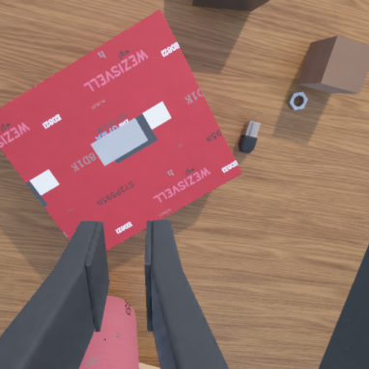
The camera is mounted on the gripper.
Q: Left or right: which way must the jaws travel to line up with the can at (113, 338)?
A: Left.
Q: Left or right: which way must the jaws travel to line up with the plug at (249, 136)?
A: Right.
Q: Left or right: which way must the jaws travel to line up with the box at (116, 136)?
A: Left.
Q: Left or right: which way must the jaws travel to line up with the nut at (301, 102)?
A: Right.
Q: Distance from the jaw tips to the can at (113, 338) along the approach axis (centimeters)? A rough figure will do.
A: 13 cm.
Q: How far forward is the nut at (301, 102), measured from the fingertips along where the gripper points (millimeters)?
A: 242 mm.
